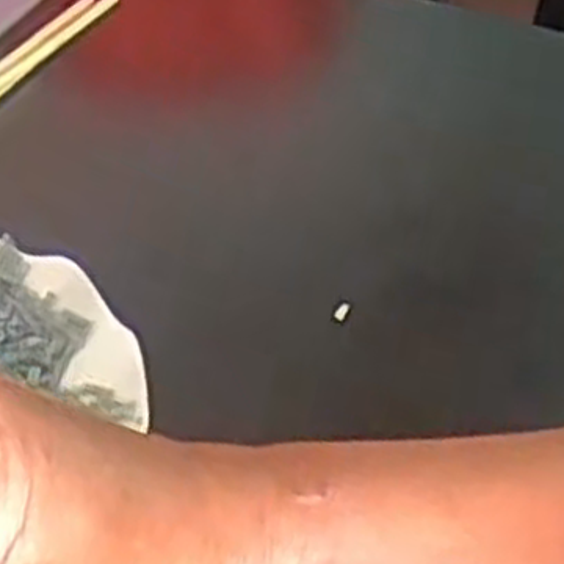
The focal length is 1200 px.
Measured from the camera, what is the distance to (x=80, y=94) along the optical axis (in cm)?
60.4

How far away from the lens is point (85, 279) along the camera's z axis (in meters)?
0.437

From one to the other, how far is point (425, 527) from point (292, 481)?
0.115 ft

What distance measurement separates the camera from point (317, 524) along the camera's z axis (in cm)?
29.6

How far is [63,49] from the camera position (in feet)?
2.026

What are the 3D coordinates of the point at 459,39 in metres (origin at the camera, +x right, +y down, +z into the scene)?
(0.088, -0.120, 0.600)

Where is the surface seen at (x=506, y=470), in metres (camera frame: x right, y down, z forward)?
(0.059, 0.050, 0.324)

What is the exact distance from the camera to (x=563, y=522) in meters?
0.317

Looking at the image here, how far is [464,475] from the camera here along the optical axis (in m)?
0.323

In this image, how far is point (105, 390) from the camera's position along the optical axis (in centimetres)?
40.6

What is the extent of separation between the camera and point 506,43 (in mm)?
600

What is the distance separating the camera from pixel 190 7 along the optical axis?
0.649 meters

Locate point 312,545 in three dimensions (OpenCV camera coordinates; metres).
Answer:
(0.007, 0.064, 0.295)
